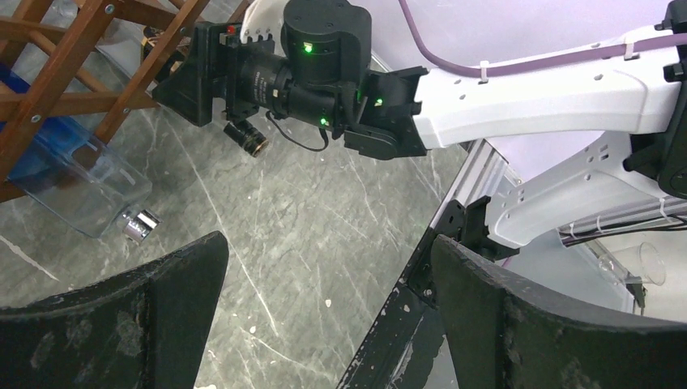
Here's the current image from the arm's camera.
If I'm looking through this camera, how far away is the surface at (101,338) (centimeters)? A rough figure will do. 7
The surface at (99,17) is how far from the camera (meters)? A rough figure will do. 0.25
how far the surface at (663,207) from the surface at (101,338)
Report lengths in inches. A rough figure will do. 28
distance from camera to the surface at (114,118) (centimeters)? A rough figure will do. 37
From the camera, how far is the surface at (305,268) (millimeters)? 486
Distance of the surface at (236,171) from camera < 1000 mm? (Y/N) Y
